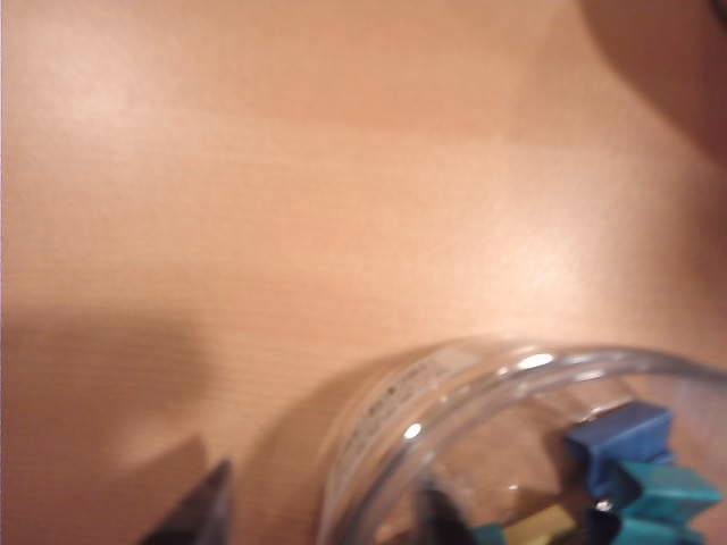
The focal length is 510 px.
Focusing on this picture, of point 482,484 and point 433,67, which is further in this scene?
point 433,67

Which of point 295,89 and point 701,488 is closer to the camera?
point 701,488

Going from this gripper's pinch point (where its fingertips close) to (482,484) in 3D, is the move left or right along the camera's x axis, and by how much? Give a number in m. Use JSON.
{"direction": "right", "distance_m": 0.039}

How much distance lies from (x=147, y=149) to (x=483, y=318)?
111mm

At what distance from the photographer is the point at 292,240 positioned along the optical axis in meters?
0.151

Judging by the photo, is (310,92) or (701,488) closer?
(701,488)

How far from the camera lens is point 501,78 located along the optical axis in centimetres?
16.2

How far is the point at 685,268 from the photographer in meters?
0.156

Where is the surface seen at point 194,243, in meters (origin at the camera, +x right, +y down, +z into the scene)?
(-0.052, -0.009, 0.150)

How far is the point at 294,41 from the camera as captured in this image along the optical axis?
16.1cm

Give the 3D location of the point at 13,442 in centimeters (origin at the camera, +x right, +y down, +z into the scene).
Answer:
(-9.7, 4.5, 13.9)

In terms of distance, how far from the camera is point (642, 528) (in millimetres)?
122

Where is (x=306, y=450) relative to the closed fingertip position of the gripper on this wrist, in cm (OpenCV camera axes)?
(-0.9, 1.1, 4.8)

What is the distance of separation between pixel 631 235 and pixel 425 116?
7.2 cm

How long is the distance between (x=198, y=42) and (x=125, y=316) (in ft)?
0.281

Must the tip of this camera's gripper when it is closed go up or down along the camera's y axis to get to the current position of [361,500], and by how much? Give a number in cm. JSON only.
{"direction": "down", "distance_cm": 2.1}

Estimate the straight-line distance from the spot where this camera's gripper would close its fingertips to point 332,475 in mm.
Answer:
50

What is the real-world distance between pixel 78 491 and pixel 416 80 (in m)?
0.151

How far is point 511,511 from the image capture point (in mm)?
140

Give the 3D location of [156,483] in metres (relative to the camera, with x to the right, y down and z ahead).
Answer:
(-0.059, 0.057, 0.140)

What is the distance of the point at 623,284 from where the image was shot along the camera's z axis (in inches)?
6.08

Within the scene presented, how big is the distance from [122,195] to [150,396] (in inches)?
2.30

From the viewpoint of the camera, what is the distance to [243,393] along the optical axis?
0.473 feet

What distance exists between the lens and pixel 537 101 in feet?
0.528
